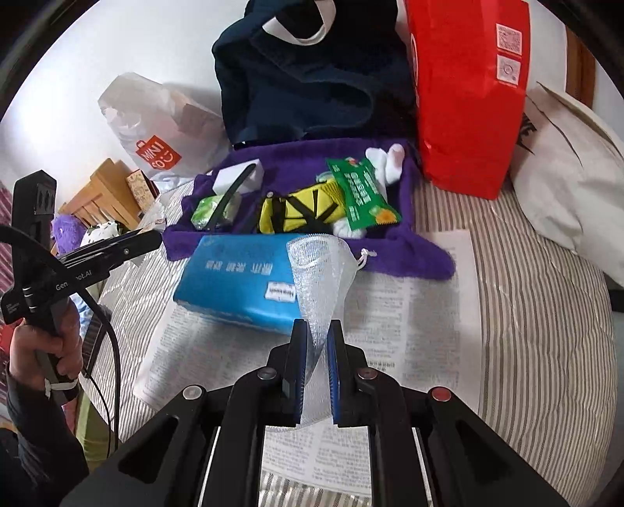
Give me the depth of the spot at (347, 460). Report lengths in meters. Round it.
0.15m.
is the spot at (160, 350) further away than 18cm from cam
Yes.
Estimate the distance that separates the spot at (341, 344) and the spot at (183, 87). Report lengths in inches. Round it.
27in.
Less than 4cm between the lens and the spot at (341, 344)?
No.
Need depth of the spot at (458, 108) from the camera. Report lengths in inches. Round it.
7in.
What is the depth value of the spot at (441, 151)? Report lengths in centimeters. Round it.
23cm.
